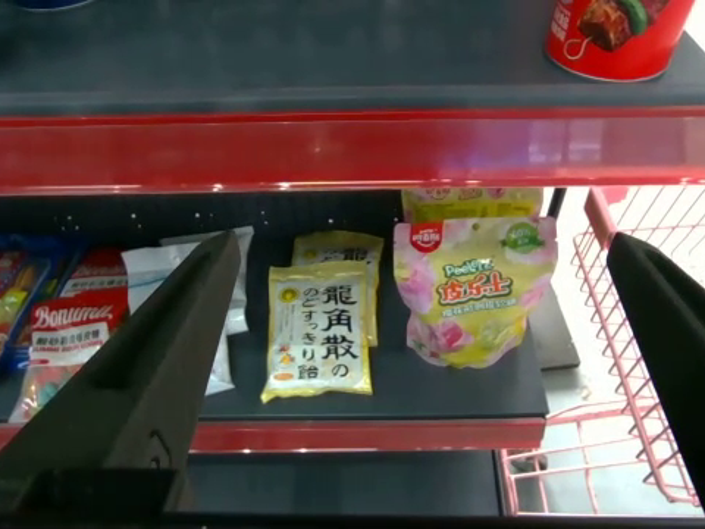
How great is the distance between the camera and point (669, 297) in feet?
0.31

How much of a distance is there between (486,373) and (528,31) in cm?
45.9

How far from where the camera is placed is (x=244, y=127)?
0.25 metres

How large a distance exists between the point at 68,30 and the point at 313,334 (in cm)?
42.4

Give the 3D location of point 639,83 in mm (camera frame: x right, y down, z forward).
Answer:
(154, -97, 245)

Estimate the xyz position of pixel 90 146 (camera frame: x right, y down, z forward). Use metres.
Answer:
(-0.133, -0.060, 0.253)

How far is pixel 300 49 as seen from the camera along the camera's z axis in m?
0.28

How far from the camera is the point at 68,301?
0.67 meters

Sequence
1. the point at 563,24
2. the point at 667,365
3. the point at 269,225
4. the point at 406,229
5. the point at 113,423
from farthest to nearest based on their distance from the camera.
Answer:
the point at 269,225 > the point at 406,229 > the point at 563,24 > the point at 667,365 > the point at 113,423

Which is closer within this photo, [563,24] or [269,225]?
[563,24]

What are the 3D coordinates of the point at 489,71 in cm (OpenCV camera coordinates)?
(7.5, -10.5, 25.5)

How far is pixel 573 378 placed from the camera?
1162 millimetres

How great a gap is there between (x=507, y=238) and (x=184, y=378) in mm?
472

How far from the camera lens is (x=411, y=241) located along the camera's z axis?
0.52 metres

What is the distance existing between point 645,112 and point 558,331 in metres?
1.09

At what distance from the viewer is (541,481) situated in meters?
0.95

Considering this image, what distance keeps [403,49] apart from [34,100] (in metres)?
0.20

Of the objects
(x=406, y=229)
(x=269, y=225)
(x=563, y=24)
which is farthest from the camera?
(x=269, y=225)

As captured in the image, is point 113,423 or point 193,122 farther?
point 193,122

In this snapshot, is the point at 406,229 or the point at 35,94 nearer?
the point at 35,94

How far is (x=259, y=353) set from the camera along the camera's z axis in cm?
64.5

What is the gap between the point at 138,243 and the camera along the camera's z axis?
776mm
